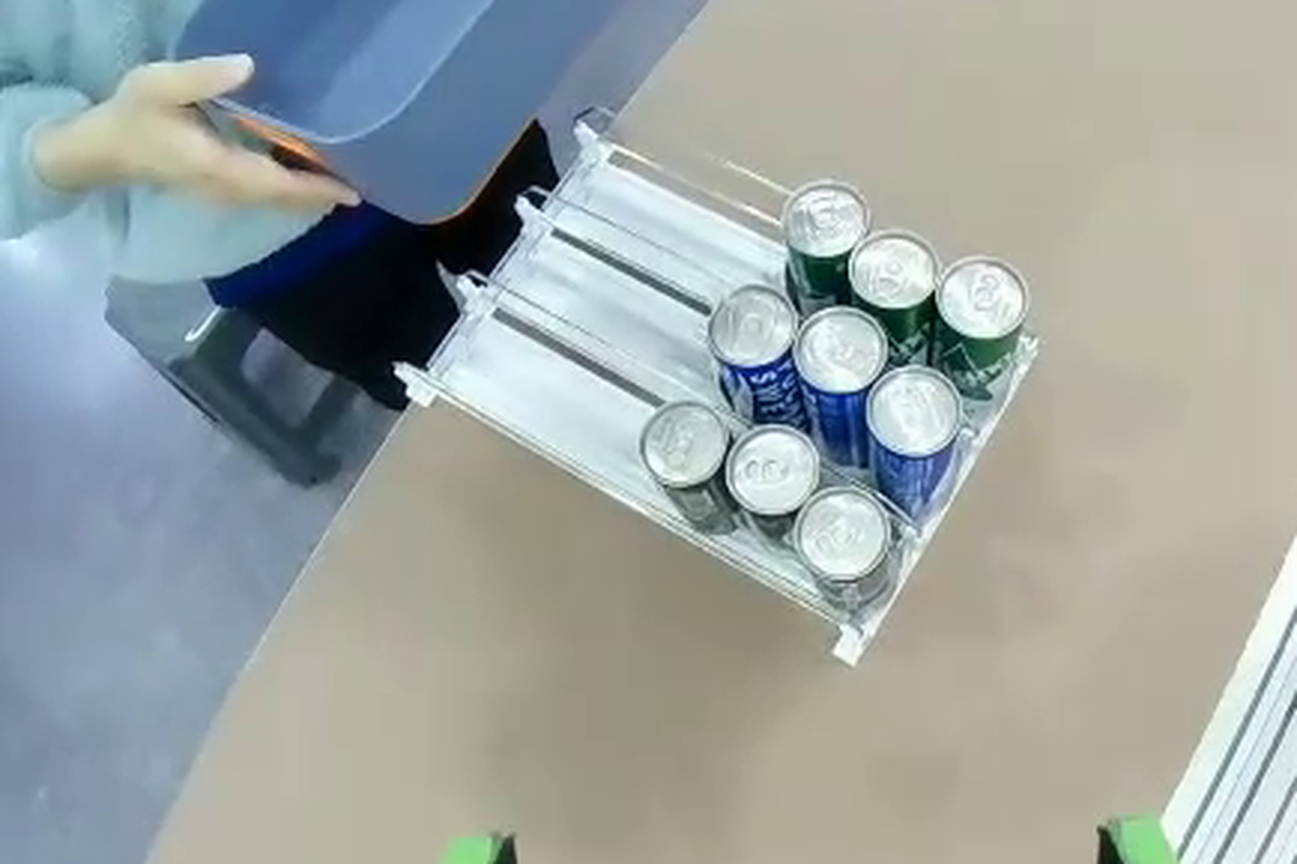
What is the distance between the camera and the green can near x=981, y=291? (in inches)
About 23.1 inches.

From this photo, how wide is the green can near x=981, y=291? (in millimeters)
About 45 millimeters.

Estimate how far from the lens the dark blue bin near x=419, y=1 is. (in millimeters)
About 575 millimeters.

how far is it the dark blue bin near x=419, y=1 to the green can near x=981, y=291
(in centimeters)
About 38.3 centimeters.

